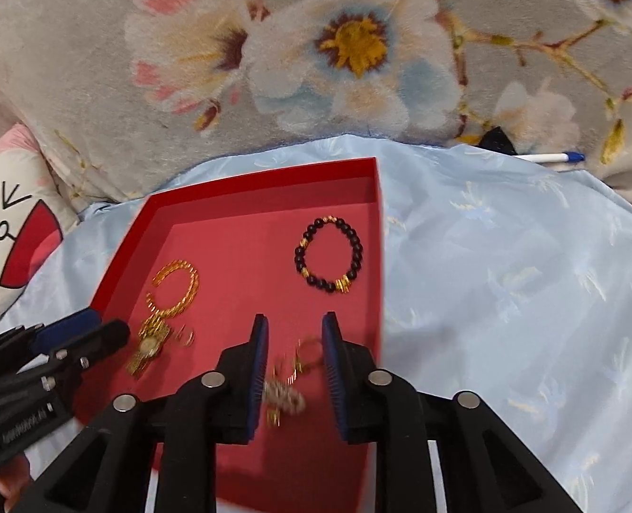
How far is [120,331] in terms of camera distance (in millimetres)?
138

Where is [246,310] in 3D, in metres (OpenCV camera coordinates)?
(-0.054, 0.042, 0.221)

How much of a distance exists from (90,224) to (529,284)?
618 mm

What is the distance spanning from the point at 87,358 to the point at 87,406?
0.131 meters

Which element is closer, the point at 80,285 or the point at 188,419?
the point at 188,419

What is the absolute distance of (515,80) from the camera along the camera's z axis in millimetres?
207

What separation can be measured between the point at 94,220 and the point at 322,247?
45.3 cm

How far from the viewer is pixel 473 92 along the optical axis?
0.240 m

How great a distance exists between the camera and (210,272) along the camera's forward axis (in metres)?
0.255

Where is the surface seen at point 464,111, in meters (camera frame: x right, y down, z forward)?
(0.166, -0.158, 0.265)

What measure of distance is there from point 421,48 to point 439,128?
10.3 cm

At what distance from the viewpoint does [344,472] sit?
0.136 meters

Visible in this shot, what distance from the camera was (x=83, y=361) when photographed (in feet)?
0.361

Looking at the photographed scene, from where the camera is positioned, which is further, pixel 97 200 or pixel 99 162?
pixel 97 200

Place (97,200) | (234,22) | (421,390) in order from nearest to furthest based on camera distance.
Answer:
(421,390)
(234,22)
(97,200)

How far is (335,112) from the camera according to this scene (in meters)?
0.296

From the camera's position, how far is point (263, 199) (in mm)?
269

